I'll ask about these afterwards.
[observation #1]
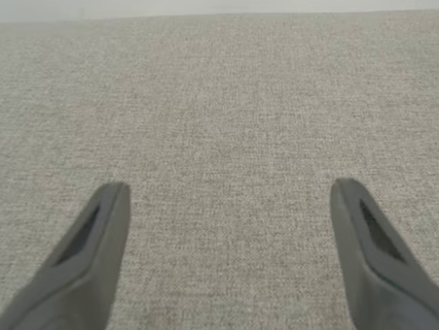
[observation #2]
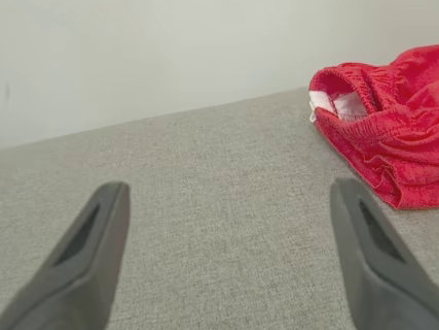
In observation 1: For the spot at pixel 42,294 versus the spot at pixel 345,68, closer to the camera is the spot at pixel 42,294.
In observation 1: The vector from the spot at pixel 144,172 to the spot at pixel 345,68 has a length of 0.125 m.
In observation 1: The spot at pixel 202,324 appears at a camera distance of 0.141 m.
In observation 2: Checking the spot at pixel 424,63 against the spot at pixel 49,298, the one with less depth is the spot at pixel 49,298.
